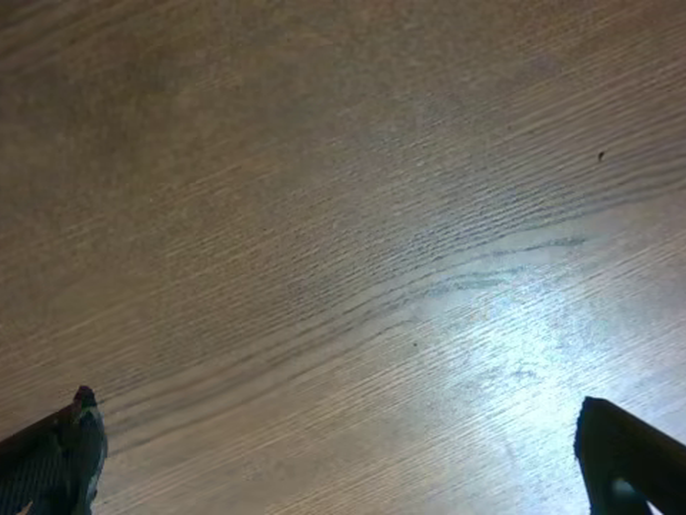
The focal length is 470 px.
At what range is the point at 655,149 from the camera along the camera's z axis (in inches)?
9.23

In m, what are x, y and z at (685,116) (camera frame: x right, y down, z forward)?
(0.170, -0.070, 0.233)

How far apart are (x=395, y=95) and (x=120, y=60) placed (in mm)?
112

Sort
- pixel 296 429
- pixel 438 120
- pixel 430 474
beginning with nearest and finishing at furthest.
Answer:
pixel 438 120, pixel 296 429, pixel 430 474

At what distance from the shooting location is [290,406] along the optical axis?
0.23 meters

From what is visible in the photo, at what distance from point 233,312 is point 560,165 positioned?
0.17 metres

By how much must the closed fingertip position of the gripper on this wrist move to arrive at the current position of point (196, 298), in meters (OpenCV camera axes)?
(-0.063, -0.016, 0.111)

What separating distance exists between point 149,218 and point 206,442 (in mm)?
113

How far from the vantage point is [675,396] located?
11.01 inches

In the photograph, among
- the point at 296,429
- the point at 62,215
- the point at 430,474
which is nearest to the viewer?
the point at 62,215

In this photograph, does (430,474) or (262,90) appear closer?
(262,90)

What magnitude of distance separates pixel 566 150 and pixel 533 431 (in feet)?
0.51

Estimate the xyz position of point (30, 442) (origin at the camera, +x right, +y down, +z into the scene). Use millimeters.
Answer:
(-50, 29, 72)

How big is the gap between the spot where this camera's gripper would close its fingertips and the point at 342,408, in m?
0.15

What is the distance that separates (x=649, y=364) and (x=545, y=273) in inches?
3.72

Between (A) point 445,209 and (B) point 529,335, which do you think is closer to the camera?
(A) point 445,209

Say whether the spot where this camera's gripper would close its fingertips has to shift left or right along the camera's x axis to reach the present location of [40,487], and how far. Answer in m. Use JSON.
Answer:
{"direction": "left", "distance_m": 0.046}

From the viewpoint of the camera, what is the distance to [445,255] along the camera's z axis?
226 mm

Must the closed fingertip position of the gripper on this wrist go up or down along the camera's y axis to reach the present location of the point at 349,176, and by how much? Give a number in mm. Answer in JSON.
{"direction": "up", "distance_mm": 70}

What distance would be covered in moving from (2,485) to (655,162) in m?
0.28

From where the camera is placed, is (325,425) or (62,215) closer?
(62,215)

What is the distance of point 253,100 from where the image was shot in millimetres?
190

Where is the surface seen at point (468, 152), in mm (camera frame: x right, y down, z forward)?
(57, -48, 215)

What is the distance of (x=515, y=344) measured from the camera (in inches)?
9.73

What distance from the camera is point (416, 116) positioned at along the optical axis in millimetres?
206

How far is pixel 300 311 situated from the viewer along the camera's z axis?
21.8 centimetres

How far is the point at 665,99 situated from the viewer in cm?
22.8
